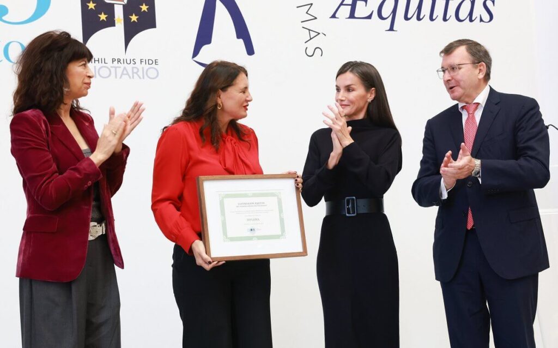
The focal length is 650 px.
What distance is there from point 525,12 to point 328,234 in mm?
2951

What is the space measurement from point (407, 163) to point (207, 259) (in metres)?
2.47

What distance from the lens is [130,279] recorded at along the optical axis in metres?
3.94

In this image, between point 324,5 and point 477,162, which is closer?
point 477,162

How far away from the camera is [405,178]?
456 centimetres

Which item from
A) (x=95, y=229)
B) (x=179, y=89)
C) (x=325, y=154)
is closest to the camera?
(x=95, y=229)

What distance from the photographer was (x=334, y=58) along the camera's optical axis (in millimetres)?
4398

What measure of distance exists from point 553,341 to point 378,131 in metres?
2.20

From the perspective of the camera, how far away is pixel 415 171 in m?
4.60

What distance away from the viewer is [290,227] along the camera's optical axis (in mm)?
2709

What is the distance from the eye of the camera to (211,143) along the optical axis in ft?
8.86

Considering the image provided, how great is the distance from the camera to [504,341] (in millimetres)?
2707

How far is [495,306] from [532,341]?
0.73 feet

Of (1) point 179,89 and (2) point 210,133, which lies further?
(1) point 179,89

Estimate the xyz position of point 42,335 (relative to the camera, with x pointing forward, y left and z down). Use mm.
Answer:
(2301, 835, 569)

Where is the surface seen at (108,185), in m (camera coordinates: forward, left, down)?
(2.58, 0.68, 0.05)

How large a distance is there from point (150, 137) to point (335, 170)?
5.16ft

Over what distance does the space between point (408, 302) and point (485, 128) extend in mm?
2118

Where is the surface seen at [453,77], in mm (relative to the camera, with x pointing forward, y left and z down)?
(2928, -786, -433)

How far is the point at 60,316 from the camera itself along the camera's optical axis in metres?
2.32

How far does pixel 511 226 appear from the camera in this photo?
8.91ft

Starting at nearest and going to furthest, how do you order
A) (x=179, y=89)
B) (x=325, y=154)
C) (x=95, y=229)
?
(x=95, y=229) < (x=325, y=154) < (x=179, y=89)

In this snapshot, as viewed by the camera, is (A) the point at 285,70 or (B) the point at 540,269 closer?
(B) the point at 540,269
